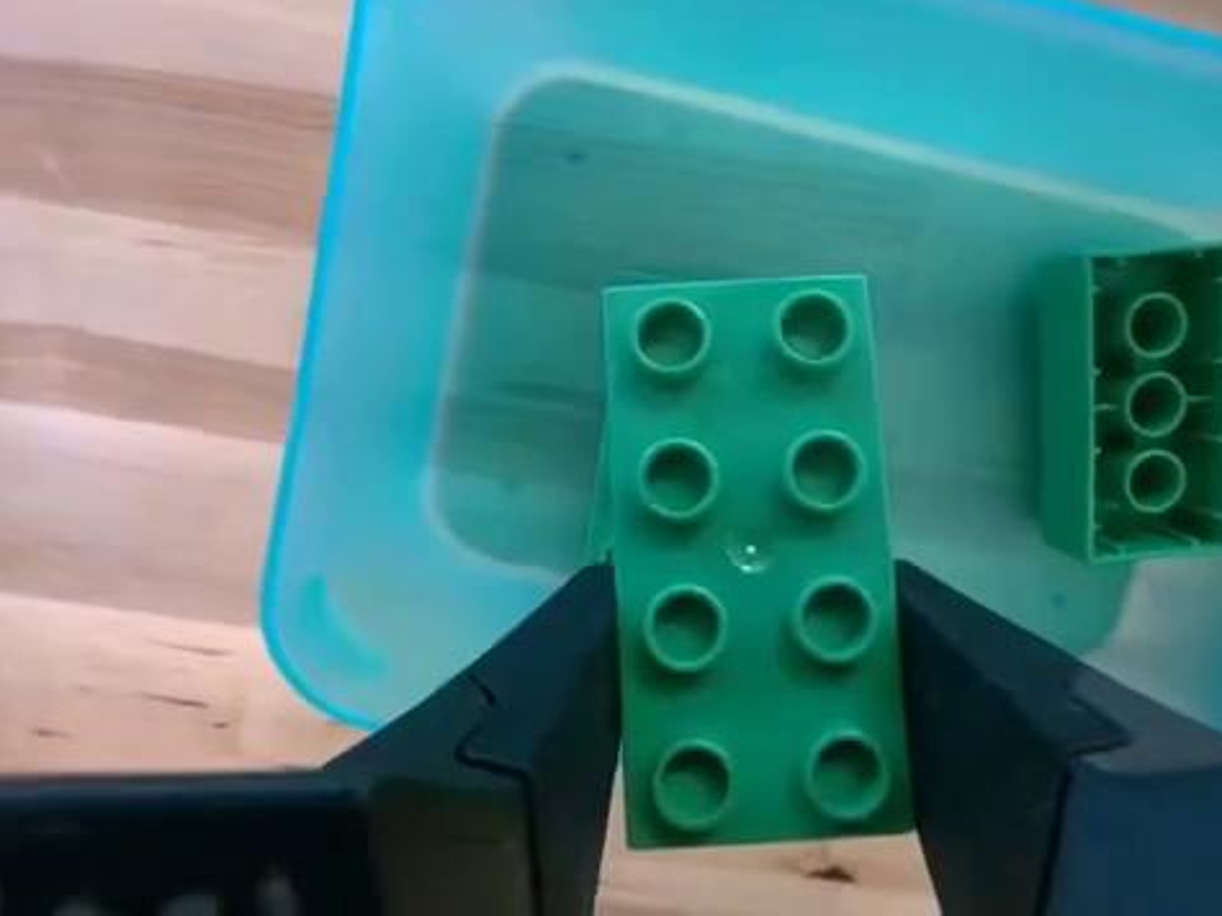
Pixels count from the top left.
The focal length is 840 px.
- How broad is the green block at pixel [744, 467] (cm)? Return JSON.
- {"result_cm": 3}
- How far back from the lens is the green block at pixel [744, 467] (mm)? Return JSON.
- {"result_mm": 96}
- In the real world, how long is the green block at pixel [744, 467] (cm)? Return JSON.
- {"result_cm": 6}
